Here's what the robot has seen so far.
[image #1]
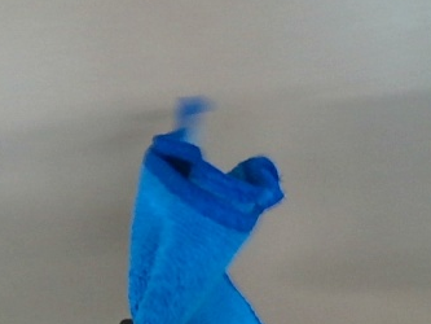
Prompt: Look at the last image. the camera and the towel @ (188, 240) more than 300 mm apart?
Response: no

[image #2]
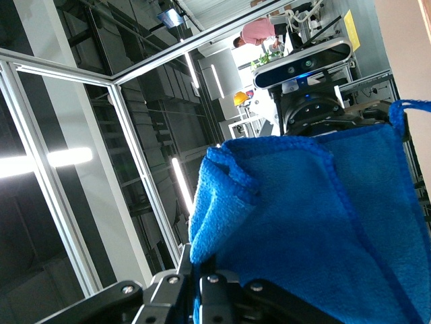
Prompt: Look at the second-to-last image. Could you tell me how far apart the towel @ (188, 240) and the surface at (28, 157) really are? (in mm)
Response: 310 mm

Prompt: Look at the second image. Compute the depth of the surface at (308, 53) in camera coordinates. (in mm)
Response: 232 mm

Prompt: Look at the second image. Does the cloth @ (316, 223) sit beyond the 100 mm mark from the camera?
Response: yes

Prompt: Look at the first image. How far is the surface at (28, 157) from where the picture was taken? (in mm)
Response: 407 mm

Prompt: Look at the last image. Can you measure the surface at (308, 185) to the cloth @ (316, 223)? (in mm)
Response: 24 mm

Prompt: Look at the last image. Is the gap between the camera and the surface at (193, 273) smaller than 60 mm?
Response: no

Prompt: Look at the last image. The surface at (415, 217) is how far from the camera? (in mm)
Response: 166 mm

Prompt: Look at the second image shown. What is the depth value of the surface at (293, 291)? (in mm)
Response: 143 mm

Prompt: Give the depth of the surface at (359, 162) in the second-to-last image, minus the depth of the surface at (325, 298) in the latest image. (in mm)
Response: 236 mm

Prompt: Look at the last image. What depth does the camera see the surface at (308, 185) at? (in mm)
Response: 164 mm

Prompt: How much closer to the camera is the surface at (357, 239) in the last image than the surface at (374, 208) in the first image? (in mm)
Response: 225 mm

